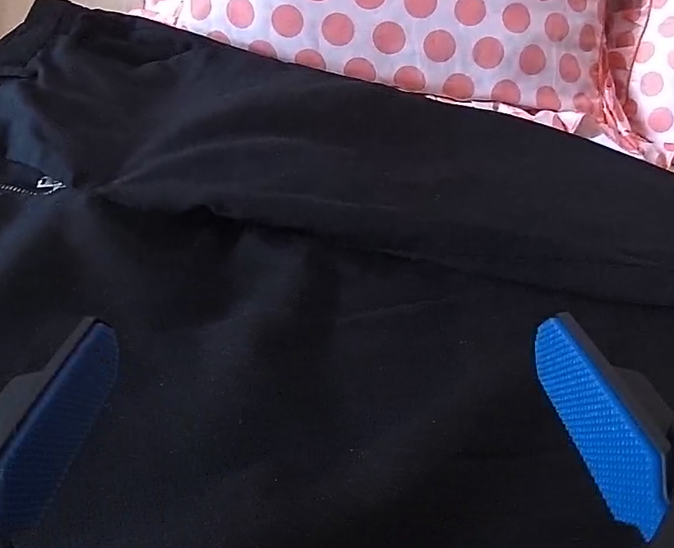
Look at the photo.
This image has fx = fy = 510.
<question>dist pixel (x=638, y=460) to pixel (x=146, y=331)?
a) 14 mm
b) 150 mm
c) 31 mm
d) 68 mm</question>
<answer>b) 150 mm</answer>
<question>I want to know how far pixel (x=178, y=103) is from the camera.
a) 158 mm
b) 42 mm
c) 82 mm
d) 306 mm</question>
<answer>d) 306 mm</answer>
<question>Which has the larger depth value, pixel (x=638, y=460) or pixel (x=264, y=160)?
a) pixel (x=264, y=160)
b) pixel (x=638, y=460)</question>
<answer>a) pixel (x=264, y=160)</answer>
